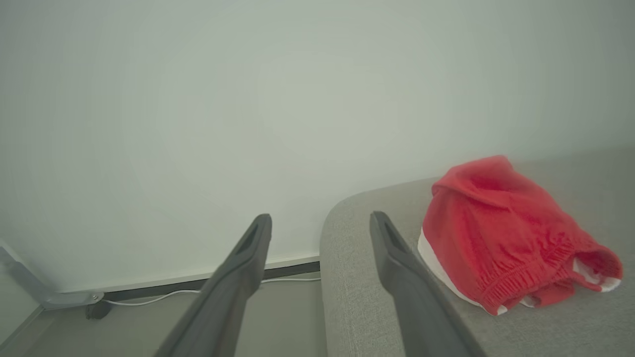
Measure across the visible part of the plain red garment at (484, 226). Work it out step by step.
True size ≈ 15.9 cm
Edge pixels: (436, 182), (562, 299)
Size in pixels = √((562 − 436)² + (299 − 182)²) = 172 px
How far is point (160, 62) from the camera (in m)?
0.501
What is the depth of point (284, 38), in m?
0.492
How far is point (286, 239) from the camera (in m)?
0.761
